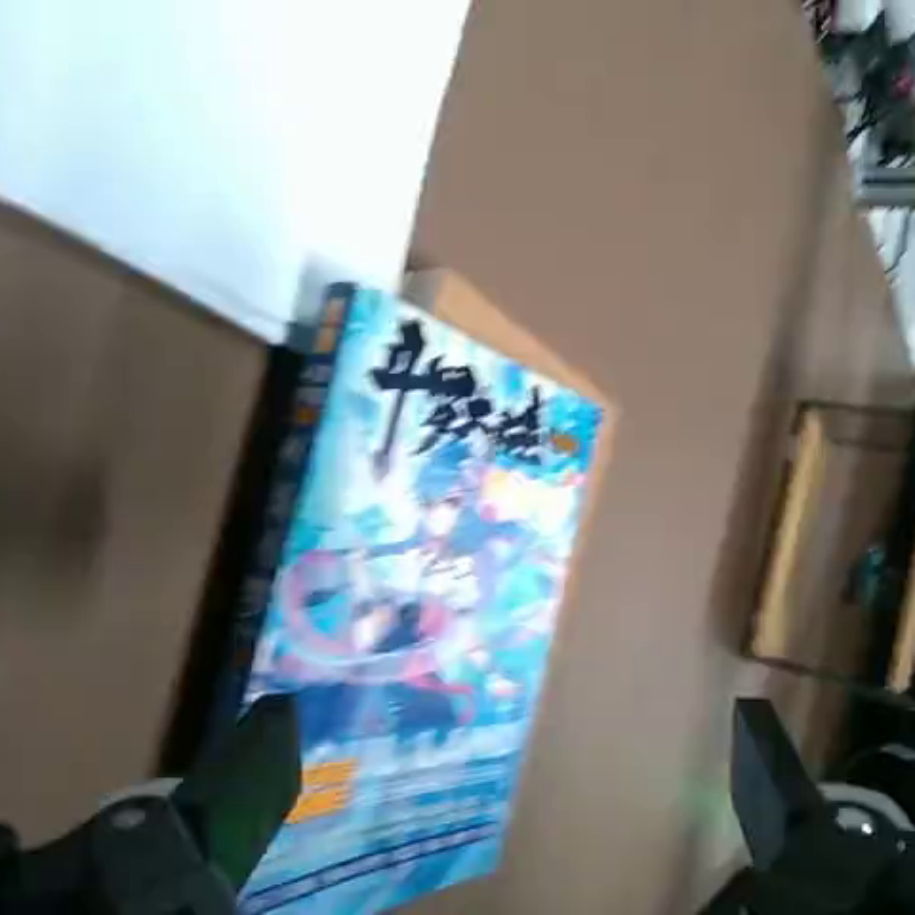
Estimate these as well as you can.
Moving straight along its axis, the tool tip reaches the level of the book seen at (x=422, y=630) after 10.9 cm.
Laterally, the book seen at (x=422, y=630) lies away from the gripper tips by 4.3 cm to the left.
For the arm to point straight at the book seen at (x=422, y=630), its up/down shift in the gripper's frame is 2.2 cm down.
